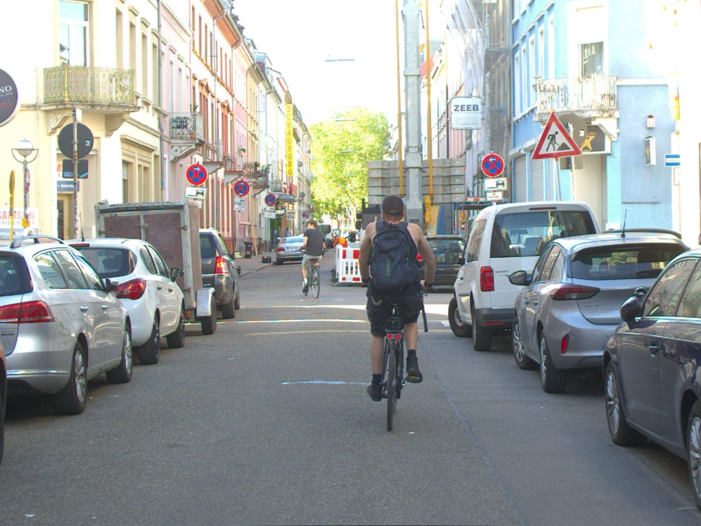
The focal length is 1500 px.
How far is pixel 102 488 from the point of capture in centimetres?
910

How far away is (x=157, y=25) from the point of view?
4605cm

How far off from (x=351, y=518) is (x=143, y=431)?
12.8 ft

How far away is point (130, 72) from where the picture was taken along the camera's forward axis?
3886 cm

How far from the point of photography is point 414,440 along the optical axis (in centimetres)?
1102

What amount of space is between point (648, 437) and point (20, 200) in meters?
30.6

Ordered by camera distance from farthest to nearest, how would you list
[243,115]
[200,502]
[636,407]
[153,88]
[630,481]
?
1. [243,115]
2. [153,88]
3. [636,407]
4. [630,481]
5. [200,502]

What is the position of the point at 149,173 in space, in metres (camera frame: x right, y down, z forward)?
(-5.90, -2.60, 44.15)

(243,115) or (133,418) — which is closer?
(133,418)

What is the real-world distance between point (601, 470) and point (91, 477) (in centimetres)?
327

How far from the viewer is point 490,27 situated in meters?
51.0

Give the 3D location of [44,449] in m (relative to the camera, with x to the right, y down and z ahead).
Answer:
(-2.20, 1.33, 10.82)

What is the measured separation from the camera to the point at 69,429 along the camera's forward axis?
11.9 metres

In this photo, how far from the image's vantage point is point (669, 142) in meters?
38.1

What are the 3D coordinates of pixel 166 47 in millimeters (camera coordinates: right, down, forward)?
(-5917, -6892, 48278)

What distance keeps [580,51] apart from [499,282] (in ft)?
73.2

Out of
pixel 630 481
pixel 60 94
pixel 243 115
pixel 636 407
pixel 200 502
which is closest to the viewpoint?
pixel 200 502

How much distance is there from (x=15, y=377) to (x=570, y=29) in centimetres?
3228

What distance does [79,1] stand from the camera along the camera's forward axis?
39.2 metres

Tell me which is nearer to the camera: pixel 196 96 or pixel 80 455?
pixel 80 455

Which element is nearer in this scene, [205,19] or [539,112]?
[539,112]

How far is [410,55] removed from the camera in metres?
48.1

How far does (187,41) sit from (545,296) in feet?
133
